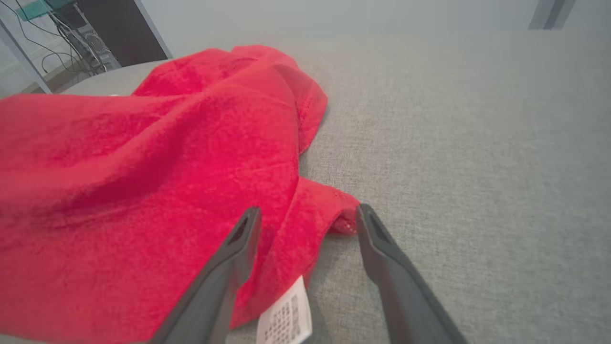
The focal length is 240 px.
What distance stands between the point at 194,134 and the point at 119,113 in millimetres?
64

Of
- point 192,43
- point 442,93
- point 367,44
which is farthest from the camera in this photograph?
point 192,43

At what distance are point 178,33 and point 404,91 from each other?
0.79 meters

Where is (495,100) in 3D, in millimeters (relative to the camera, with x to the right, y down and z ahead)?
(137, -66, 165)

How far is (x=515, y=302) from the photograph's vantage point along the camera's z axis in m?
0.09

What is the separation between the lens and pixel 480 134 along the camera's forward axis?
0.481 feet

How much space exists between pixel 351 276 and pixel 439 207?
59 millimetres

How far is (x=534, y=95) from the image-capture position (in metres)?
0.16

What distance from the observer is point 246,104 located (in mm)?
149

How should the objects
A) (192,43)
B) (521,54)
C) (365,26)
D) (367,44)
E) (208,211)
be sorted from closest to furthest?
(208,211), (521,54), (367,44), (365,26), (192,43)

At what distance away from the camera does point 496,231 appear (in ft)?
0.36

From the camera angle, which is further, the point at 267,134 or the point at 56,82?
the point at 56,82

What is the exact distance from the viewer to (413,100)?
0.18 metres

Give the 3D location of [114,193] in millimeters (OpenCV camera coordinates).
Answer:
(-115, 1, 140)

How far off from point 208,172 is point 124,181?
49mm

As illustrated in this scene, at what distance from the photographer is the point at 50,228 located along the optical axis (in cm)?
13.3

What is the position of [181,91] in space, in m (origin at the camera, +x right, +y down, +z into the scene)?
(-0.110, -0.089, 0.208)

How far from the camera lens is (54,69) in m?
2.01

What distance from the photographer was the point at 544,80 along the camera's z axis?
171 millimetres

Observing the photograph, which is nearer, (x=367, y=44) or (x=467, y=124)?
(x=467, y=124)

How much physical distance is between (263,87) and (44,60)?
3.08 meters

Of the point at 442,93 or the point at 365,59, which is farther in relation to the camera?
the point at 365,59

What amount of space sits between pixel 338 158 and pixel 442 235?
0.07 metres
